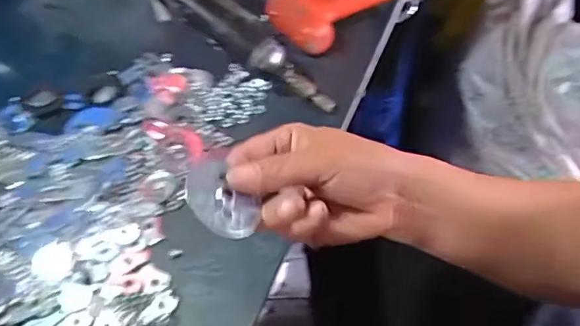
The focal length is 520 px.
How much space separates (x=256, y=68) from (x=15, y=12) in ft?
1.27

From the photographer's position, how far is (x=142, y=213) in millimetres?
456

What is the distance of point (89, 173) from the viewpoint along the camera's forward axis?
1.602 feet

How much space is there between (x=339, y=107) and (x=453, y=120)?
1.118ft

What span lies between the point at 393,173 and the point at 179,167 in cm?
22.9

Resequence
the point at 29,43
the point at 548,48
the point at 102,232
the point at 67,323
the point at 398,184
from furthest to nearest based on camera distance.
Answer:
the point at 29,43 → the point at 548,48 → the point at 102,232 → the point at 67,323 → the point at 398,184

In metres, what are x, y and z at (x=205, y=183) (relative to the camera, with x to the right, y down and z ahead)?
(-0.046, 0.011, 0.285)

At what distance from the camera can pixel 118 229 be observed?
44.5cm

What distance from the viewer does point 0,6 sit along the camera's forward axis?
27.12 inches

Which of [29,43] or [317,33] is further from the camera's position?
[29,43]

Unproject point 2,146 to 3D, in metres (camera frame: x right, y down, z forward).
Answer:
(-0.281, -0.016, 0.522)

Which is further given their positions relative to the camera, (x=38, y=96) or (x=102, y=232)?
(x=38, y=96)

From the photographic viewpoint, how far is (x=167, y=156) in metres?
0.49

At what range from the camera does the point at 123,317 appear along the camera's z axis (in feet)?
1.30

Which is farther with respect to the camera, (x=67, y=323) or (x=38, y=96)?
(x=38, y=96)

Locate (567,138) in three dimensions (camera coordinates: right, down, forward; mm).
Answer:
(336, -30, 613)

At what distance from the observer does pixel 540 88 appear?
0.60 m

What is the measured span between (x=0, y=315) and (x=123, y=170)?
153 mm

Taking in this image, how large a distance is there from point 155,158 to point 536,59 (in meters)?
0.46

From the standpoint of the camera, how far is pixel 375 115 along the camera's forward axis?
0.77 meters

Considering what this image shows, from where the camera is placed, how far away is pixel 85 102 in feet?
1.84

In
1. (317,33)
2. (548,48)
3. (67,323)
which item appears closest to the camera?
(67,323)

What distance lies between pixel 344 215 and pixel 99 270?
22.4cm
